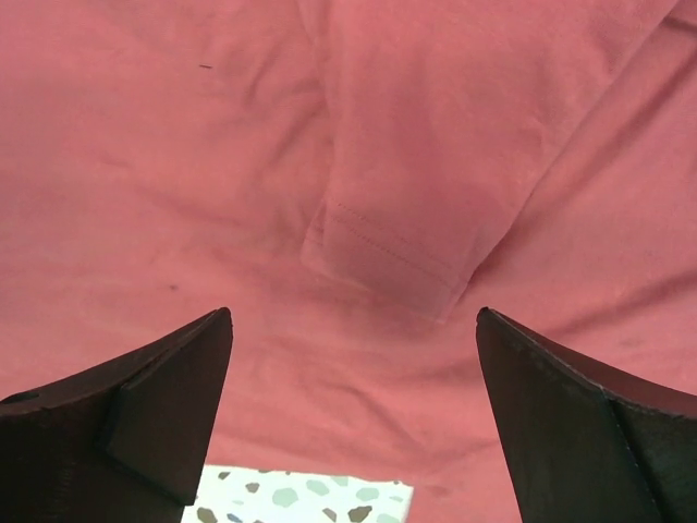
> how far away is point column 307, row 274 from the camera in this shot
approx. 8.3 inches
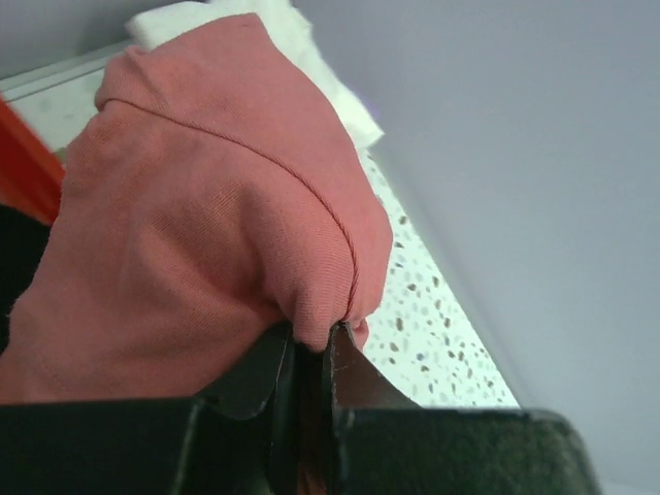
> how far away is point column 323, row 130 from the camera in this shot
approx. 5.2 inches
